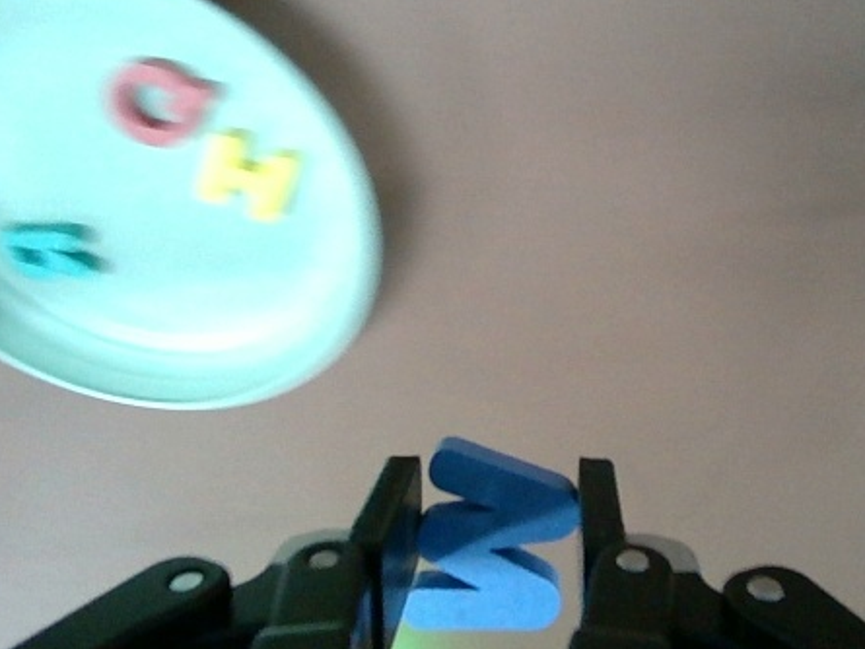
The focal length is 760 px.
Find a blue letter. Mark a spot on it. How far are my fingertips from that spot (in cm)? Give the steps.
Where the fingertips would meet: at (497, 524), depth ≈ 16.4 cm
Blue letter: at (484, 539), depth ≈ 13.9 cm
Forward = object depth - fingertip depth = 13.9 - 16.4 = -2.5 cm
Right of the fingertips ≈ -0.1 cm
Down from the fingertips ≈ -0.7 cm
Total distance = sqrt(forward^2 + right^2 + down^2) = sqrt((-2.5)^2 + (-0.1)^2 + (-0.7)^2) = 2.6 cm
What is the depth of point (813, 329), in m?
0.345
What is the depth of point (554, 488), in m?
0.138
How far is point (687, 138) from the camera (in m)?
0.294
